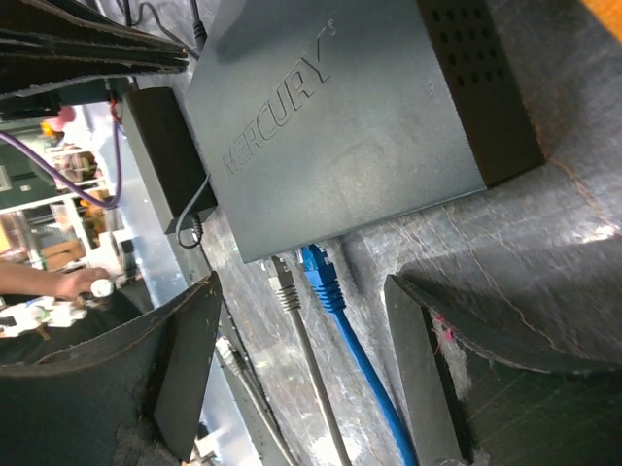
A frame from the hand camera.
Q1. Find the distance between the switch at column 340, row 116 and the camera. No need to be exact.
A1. 11 centimetres.

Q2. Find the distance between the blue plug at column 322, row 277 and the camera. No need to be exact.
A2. 17 centimetres.

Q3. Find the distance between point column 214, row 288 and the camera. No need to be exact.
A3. 14 centimetres.

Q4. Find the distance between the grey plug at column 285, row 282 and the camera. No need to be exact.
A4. 21 centimetres.

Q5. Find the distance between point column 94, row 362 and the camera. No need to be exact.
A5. 7 centimetres.

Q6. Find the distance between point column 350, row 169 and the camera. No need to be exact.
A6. 11 centimetres.

